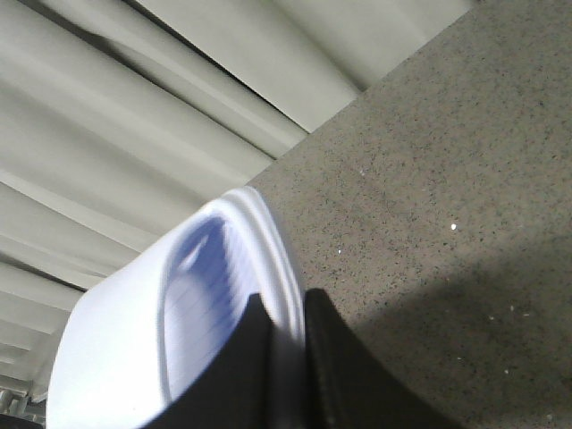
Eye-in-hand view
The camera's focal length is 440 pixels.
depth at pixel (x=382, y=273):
40.6 cm.
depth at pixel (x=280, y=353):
8.8 cm.
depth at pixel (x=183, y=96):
60.6 cm.
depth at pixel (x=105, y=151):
69.6 cm.
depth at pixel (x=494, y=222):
34.6 cm.
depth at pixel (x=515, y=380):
28.1 cm.
